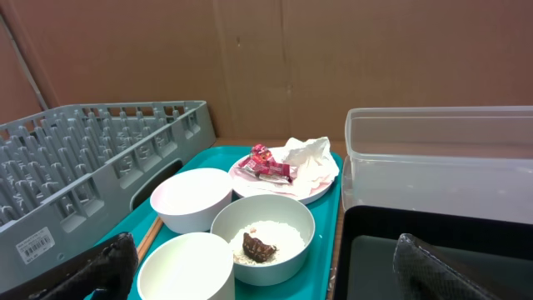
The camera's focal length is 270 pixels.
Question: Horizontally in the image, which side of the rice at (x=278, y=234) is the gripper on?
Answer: Left

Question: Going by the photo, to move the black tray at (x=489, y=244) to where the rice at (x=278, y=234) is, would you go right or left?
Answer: Left

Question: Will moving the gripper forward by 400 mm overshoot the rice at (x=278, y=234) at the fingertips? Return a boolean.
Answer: True

